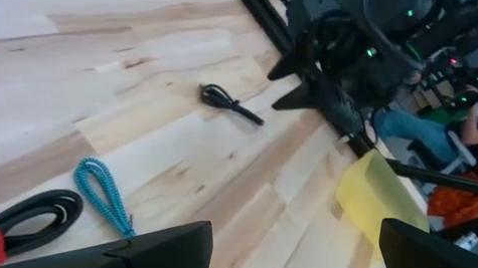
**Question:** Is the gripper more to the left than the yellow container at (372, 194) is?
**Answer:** yes

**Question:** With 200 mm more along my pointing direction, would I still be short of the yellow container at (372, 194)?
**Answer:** yes

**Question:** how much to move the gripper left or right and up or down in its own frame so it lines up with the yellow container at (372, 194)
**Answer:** right: 163 mm / down: 149 mm

